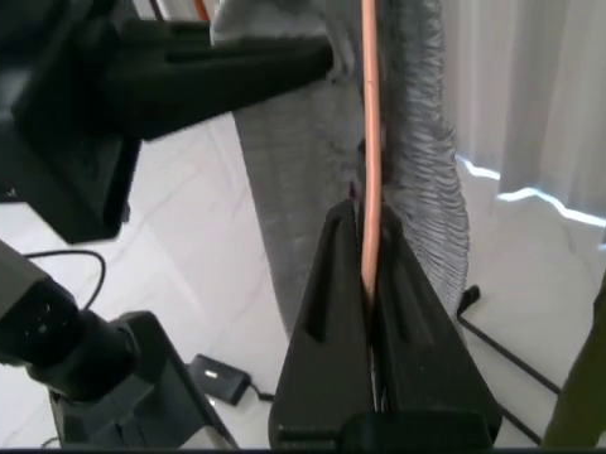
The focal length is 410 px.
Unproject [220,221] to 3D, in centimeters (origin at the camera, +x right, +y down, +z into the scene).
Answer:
(-37.2, -2.6, 187.6)

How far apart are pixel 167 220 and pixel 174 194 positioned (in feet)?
0.631

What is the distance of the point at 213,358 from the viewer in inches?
53.22

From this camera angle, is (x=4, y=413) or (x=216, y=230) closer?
(x=4, y=413)

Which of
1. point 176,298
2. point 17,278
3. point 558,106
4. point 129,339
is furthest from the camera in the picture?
point 176,298

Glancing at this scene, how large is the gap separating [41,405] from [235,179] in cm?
122.5

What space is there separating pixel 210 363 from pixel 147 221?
971 millimetres

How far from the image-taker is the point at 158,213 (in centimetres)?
204.4

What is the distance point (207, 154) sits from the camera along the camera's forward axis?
235.2cm

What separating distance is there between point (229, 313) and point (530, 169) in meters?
1.247

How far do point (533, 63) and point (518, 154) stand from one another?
1.122 ft

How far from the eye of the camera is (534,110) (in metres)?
1.339

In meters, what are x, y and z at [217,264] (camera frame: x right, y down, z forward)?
(-0.343, 0.151, 1.679)

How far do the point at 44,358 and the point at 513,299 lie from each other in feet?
4.130

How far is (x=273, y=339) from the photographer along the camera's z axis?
135.3 centimetres

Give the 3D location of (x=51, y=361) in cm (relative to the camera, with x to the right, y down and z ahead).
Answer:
(-25.6, 13.7, 42.3)

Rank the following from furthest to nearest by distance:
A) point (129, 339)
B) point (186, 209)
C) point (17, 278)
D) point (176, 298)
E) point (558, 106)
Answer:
1. point (186, 209)
2. point (176, 298)
3. point (558, 106)
4. point (129, 339)
5. point (17, 278)

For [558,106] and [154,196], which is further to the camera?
[154,196]

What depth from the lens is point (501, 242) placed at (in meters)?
1.431

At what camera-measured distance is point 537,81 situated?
50.04 inches

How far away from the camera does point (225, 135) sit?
246.9cm

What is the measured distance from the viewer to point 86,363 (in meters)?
0.442
